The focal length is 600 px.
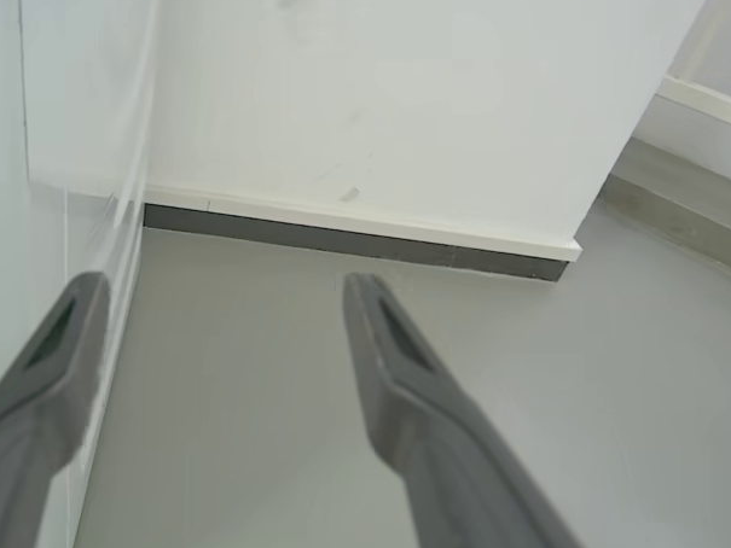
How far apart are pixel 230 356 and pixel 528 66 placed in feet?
1.80

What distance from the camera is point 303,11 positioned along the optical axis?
2.469 feet

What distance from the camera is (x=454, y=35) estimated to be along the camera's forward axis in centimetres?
80.6

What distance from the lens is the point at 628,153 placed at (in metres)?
1.49

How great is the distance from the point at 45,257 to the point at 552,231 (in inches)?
35.23

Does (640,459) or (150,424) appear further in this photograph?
(640,459)

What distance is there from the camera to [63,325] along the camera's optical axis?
8.9 centimetres

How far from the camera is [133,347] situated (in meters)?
0.71

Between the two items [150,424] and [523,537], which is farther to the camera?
[150,424]

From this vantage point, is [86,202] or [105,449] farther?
[105,449]

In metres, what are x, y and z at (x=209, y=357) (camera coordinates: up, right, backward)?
(-0.106, -0.193, -0.729)

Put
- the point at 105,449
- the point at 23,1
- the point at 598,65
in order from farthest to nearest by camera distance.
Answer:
the point at 598,65
the point at 105,449
the point at 23,1

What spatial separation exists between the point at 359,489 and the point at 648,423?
421 millimetres

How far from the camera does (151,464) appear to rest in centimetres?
59.0

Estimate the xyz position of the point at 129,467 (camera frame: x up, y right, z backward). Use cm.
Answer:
(-20.1, -23.8, -57.9)

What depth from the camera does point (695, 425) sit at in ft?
2.92

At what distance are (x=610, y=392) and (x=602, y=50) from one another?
0.46 meters

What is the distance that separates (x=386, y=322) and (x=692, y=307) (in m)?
1.16

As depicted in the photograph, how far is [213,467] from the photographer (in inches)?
24.09

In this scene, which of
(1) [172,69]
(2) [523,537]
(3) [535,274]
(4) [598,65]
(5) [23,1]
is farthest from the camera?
(3) [535,274]

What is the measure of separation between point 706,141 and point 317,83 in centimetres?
106.5

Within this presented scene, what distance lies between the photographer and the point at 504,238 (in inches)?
39.37

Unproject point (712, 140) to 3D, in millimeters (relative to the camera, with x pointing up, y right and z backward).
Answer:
(298, 750, -1505)
